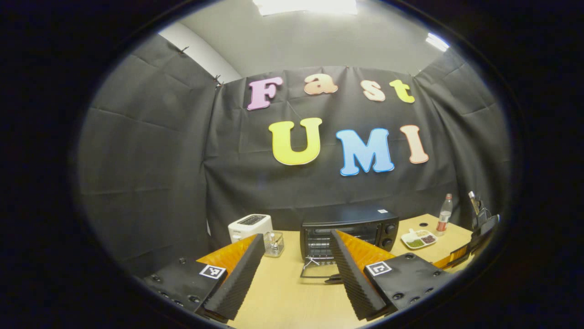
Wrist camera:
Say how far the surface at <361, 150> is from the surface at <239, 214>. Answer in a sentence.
The surface at <239, 214> lies at a distance from the surface at <361, 150> of about 94.5 centimetres.
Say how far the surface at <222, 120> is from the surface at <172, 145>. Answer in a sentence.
The surface at <172, 145> lies at a distance from the surface at <222, 120> of about 49.9 centimetres.
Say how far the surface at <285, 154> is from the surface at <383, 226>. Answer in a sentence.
The surface at <383, 226> lies at a distance from the surface at <285, 154> of about 70.6 centimetres.
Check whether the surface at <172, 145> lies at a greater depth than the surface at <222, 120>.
No.
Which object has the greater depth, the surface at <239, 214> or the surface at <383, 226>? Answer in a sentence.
Of the surface at <239, 214> and the surface at <383, 226>, the one sitting further away is the surface at <239, 214>.
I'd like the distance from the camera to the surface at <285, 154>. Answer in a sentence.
The depth of the surface at <285, 154> is 91.2 centimetres.
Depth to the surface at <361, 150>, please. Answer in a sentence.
The estimated depth of the surface at <361, 150> from the camera is 85.3 centimetres.
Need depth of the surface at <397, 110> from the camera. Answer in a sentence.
In camera coordinates, the surface at <397, 110> has a depth of 83.8 centimetres.
